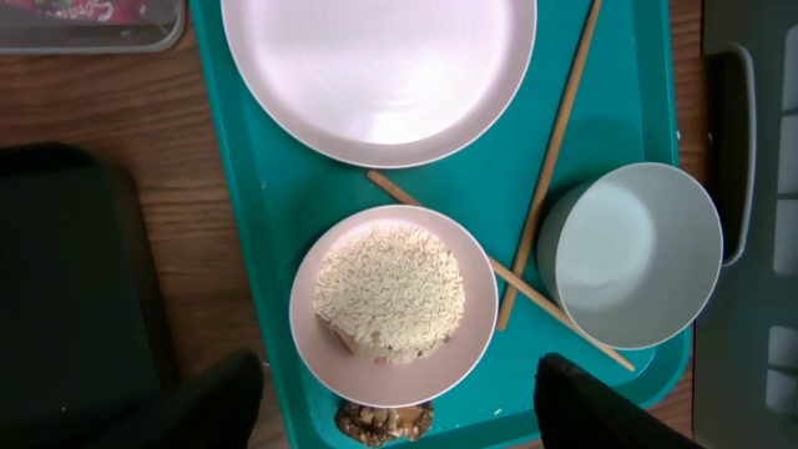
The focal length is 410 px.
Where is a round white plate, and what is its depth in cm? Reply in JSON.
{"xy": [373, 62], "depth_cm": 25.4}
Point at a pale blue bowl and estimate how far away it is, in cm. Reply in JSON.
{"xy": [636, 255], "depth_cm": 29.9}
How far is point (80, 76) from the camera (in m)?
0.234
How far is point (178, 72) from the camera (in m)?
0.242
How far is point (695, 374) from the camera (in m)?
0.326
